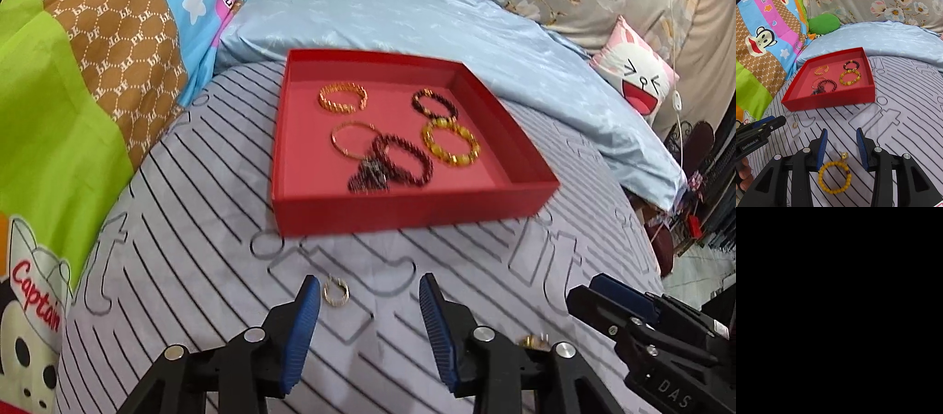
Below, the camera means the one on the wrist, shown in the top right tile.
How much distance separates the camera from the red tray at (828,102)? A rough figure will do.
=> The depth at the red tray at (828,102) is 22 centimetres.
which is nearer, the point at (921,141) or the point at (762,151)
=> Measured from the camera, the closer of the point at (921,141) and the point at (762,151) is the point at (921,141).
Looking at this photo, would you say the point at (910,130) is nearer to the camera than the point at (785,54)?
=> Yes.
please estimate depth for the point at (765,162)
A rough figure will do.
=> The range from the camera to the point at (765,162) is 18 centimetres.
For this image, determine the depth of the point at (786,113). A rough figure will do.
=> Looking through the camera, the point at (786,113) is about 28 centimetres away.
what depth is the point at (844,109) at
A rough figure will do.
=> The distance between the lens and the point at (844,109) is 22 centimetres.
